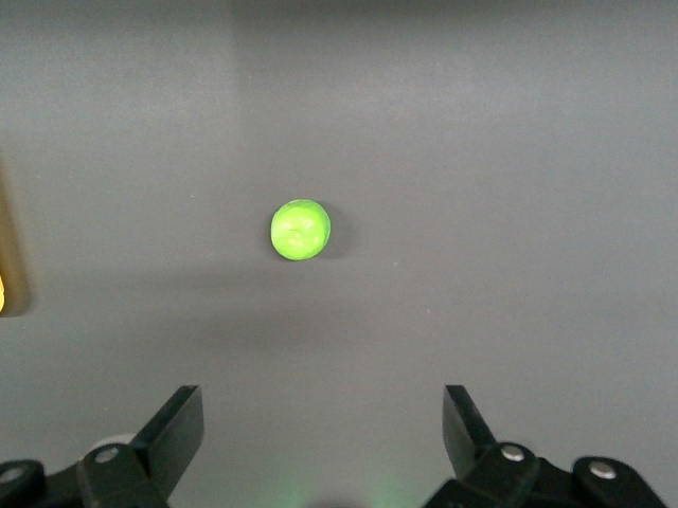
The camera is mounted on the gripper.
[request] How far apart, point to point, are the apple at x=301, y=231 and the dark table at x=478, y=160 in inches? No need to be exact. Say it as you would aloud.
[reply] ten inches
[request] What's the camera depth reading for pixel x=309, y=156 in inches? No need to be exact. Say it as you would aloud.
[reply] twenty-one inches
[request] How far away from the viewer does the apple at x=301, y=231 sit in inches? No need to be exact. Say it as you would aloud.
[reply] nineteen inches
